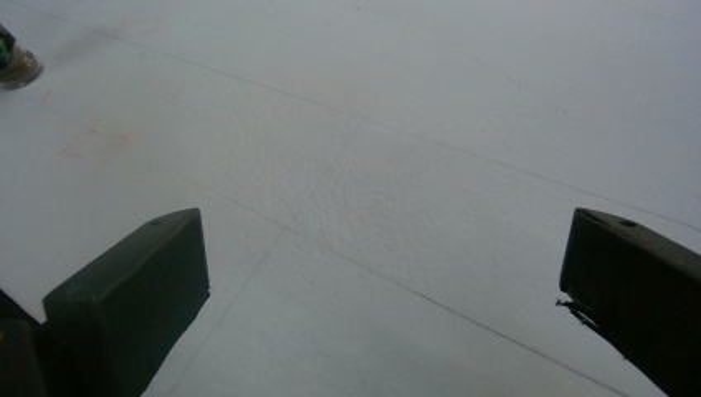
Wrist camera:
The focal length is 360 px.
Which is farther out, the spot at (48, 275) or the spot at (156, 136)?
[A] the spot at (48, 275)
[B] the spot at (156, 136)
[B]
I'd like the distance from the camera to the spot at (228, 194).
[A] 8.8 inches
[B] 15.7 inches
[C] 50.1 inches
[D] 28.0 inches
[A]
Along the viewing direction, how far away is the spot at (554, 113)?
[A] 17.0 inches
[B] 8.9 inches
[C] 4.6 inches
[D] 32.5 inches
[B]
